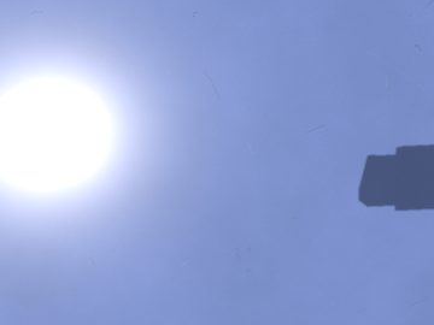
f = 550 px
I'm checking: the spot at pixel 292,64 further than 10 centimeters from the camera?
Yes
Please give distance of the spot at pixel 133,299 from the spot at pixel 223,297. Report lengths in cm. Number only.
3.9
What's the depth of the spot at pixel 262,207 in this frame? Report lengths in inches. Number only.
8.9
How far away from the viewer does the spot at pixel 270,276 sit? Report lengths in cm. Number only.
23.1
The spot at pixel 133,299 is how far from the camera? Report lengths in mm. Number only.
239
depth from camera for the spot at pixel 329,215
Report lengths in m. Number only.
0.223
